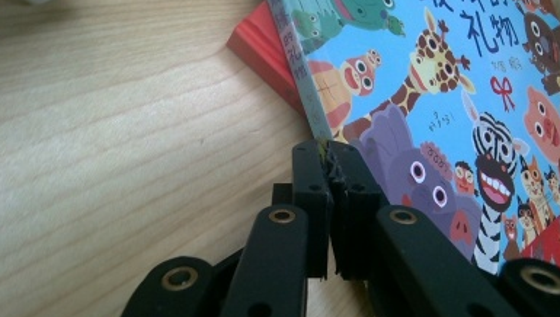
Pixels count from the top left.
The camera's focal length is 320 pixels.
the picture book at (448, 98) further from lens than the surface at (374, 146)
yes

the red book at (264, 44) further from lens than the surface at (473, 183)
no

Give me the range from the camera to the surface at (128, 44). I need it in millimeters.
Around 105mm.

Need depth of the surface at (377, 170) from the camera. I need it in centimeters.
Its depth is about 11.2cm.

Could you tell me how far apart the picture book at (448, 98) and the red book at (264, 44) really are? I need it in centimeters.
About 10.1cm.

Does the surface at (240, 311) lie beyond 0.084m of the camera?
no

